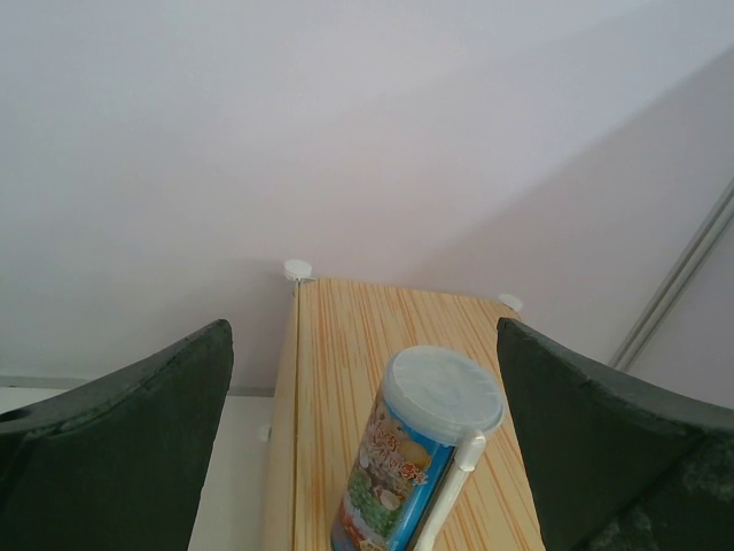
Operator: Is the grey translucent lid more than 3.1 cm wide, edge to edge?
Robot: yes
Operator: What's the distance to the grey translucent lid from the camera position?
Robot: approx. 22.3 cm
